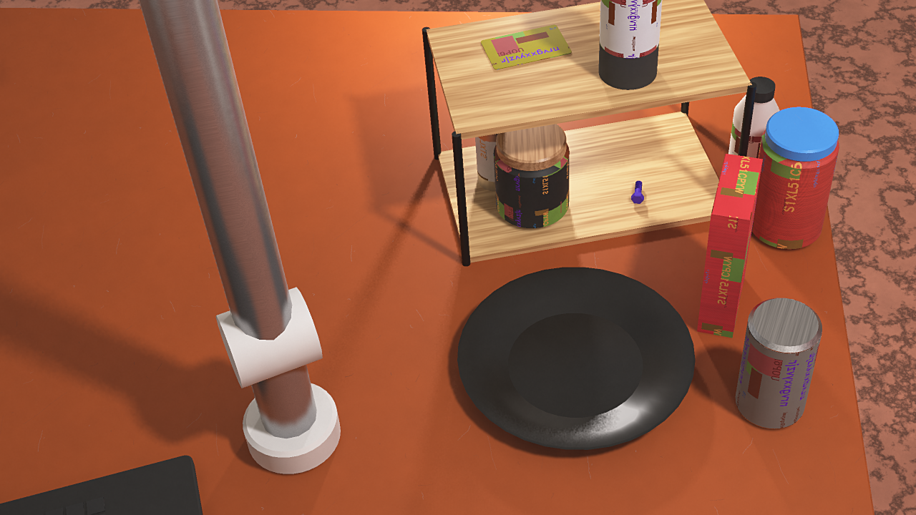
**how far away is the plate seen at [576, 358] from the camera in this shot
Measure in m.**
1.27 m

**what is distance of the bolt seen at [637, 193] to the camera
Measure in m.**
1.41 m

**Estimate how far from the lens the point at [815, 154] is. Measure in m.**
1.27 m

**How far is the bolt seen at [637, 193] to the plate seen at [576, 358] (m)?**
0.24 m

**From the camera's point of view, is the point at [482, 61] or the point at [801, 304] farther away?**
the point at [482, 61]

**Estimate depth: the jar seen at [795, 177]. Measure in m.**
1.29 m

**What's the camera depth reading for the card seen at [525, 46] (m)?**
1.34 m

